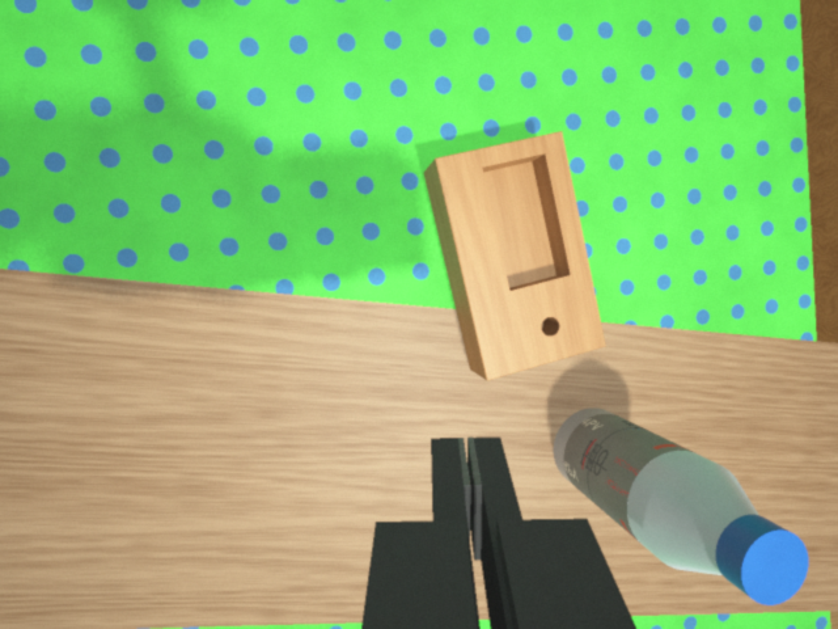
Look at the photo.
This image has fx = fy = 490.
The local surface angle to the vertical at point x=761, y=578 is 90 degrees.
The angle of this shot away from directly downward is 10 degrees.
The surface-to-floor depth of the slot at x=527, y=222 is 0.018 m.
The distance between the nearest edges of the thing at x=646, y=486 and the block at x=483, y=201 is 0.047 m.
